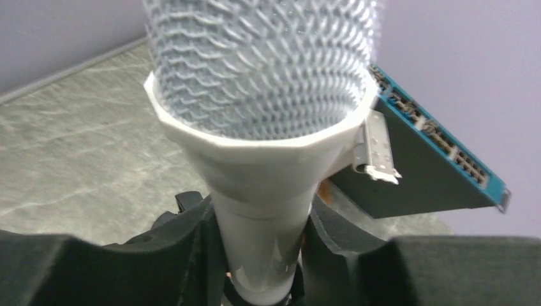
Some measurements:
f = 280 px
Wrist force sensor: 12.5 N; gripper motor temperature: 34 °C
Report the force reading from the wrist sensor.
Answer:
The wrist force sensor reads 12.5 N.
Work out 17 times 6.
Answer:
102
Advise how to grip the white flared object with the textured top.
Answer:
Hold it firmly but gently around its narrow lower part, keeping it upright.
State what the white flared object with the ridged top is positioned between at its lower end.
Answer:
The black gripper fingers
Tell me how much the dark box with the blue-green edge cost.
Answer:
I can't tell its price from a photo.
Of the white microphone at (265, 210) and the spot at pixel (135, 94), which lies nearer to the camera?
Answer:
The white microphone at (265, 210)
